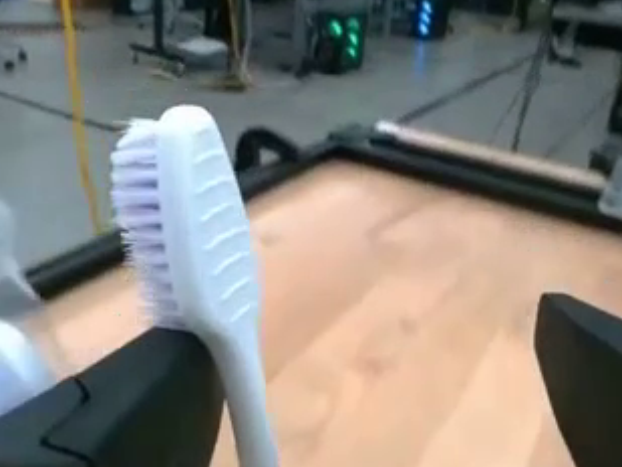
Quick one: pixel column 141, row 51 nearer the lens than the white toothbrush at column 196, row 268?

no

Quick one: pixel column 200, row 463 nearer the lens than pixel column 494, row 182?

yes

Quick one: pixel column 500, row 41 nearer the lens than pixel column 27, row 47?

no

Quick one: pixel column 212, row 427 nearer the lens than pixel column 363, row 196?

yes

